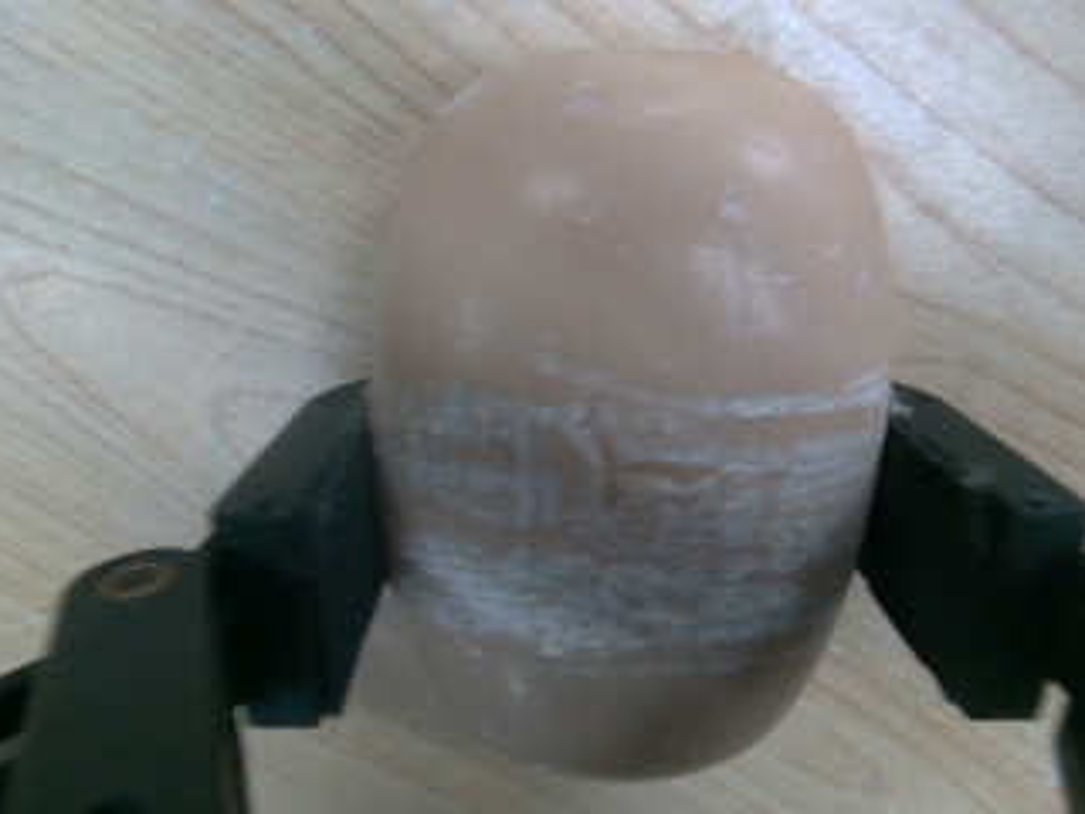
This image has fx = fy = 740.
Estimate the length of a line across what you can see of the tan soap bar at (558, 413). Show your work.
Actual size ≈ 5.3 cm
Endpoints: (371, 413), (886, 413)
Size in pixels = 886 - 371 = 515 px
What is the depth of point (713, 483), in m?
0.07
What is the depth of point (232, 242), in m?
0.09
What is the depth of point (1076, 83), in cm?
8.6
